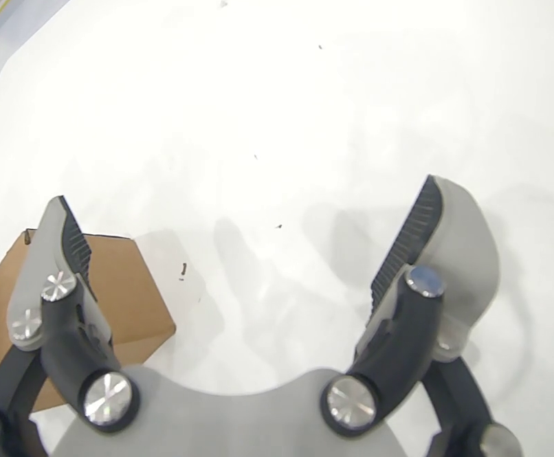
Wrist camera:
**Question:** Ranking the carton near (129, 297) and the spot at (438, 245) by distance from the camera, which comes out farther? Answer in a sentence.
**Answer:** Of the carton near (129, 297) and the spot at (438, 245), the one farther from the camera is the carton near (129, 297).

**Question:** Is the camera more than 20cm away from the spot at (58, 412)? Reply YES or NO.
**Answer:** YES

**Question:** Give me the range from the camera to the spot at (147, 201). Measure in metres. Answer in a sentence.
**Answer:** From where the picture was taken, the spot at (147, 201) is about 0.251m away.

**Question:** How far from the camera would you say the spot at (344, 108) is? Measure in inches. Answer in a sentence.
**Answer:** In this image, the depth of the spot at (344, 108) is roughly 7.3in.

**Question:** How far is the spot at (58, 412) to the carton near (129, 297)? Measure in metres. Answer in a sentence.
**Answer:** In the real scene, the spot at (58, 412) and the carton near (129, 297) are separated by 0.161m, point to point.

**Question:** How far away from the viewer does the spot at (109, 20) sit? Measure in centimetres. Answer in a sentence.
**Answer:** The spot at (109, 20) is at a depth of 32.2cm.

